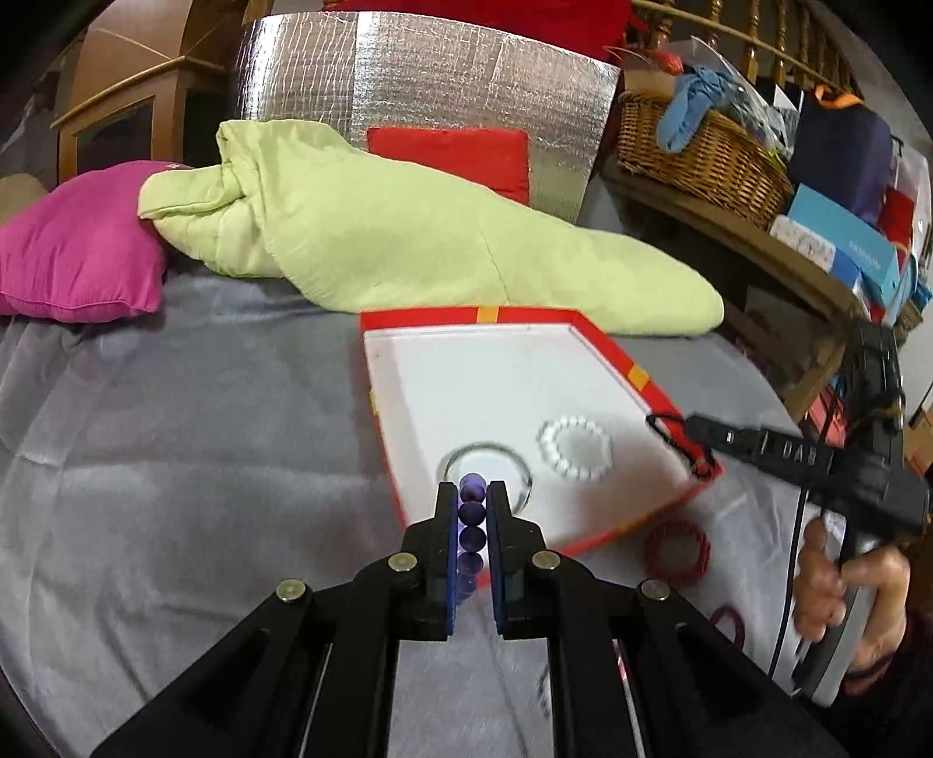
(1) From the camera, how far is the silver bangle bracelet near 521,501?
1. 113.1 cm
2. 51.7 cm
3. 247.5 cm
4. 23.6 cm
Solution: 4.
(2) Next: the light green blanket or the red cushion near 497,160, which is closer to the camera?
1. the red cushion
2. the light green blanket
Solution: 2.
